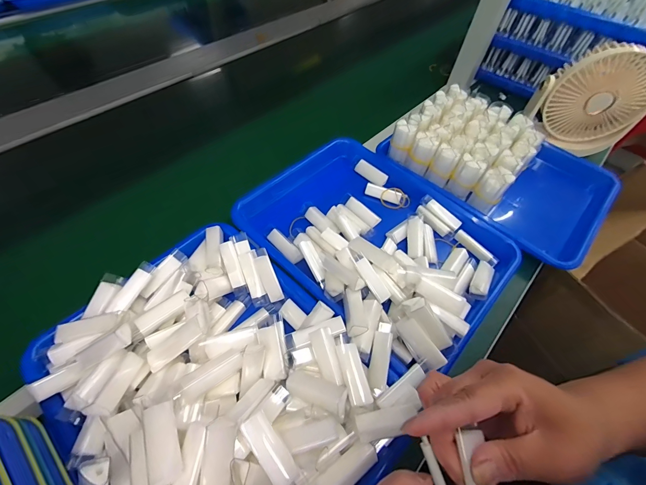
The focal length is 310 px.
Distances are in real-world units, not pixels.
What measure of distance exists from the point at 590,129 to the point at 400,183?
0.374m

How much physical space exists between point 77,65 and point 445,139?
1.547 m

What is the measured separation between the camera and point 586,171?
0.513 metres

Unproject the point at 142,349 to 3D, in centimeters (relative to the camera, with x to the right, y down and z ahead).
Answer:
(-18.0, 10.6, 30.5)

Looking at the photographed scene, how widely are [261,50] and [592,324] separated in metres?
1.754

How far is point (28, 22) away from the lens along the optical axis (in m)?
0.786

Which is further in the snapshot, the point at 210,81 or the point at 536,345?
the point at 210,81

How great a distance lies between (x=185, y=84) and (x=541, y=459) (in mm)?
1791

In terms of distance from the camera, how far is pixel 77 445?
0.258 meters

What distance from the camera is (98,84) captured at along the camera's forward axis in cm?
133.8

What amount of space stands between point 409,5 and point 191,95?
4.540ft

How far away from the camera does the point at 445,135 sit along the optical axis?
46.4cm

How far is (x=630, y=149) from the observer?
66.50 inches

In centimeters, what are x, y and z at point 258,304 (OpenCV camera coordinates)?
(-7.7, 7.3, 36.2)

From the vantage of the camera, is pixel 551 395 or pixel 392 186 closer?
pixel 551 395

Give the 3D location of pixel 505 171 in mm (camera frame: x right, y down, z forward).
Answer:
(248, -96, 419)

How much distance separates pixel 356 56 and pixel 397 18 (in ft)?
1.188

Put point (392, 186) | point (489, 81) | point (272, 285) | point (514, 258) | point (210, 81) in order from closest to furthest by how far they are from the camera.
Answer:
point (272, 285)
point (514, 258)
point (392, 186)
point (489, 81)
point (210, 81)

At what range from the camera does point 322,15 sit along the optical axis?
5.507 ft

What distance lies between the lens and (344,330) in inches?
12.46

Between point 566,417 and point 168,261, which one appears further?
point 168,261

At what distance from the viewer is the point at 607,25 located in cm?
52.3

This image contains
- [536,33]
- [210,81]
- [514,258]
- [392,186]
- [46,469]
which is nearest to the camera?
[46,469]
